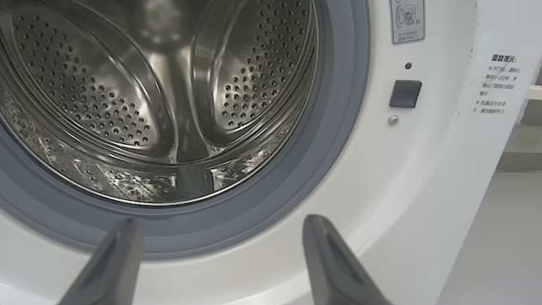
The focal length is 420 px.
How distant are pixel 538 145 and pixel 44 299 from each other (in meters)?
1.59

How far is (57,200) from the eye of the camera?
1.213ft

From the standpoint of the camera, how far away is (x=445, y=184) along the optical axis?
37.9 cm

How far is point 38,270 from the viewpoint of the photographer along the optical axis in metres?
0.38

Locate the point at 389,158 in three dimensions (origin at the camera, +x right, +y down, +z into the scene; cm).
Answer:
(10.4, 0.7, 37.9)

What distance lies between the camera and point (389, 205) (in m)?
0.39

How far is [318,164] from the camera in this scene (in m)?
0.38

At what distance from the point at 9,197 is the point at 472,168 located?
0.41m

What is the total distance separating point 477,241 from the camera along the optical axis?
1.10 m

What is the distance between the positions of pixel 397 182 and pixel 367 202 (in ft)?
0.11

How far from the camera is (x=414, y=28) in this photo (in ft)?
1.09

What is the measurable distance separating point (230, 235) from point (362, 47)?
204 millimetres

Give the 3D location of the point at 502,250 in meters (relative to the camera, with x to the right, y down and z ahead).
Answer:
(0.595, 0.255, 1.105)

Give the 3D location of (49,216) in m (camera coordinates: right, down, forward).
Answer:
(-0.205, 0.059, 0.358)

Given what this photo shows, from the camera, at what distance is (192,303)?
16.58 inches

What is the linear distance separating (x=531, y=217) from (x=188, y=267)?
4.073ft

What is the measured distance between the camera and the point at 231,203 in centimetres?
41.1

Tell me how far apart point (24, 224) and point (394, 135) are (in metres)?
0.35
